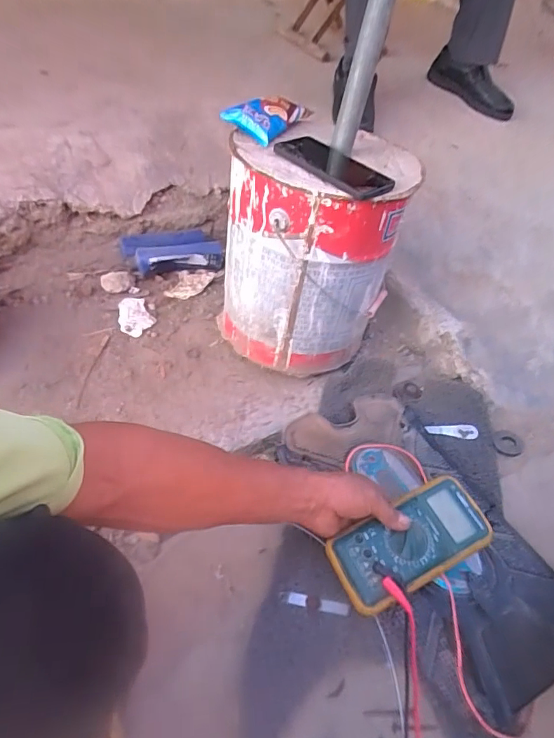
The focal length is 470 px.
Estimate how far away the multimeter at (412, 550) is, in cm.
55.7
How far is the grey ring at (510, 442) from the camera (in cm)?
78.8
